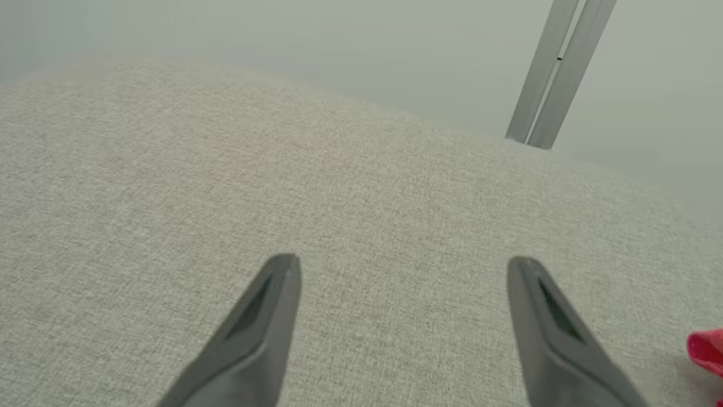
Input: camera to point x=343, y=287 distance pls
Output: 25.6 cm
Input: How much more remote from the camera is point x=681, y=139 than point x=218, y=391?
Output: 66.7 cm
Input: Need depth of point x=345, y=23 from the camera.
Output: 77.3 cm
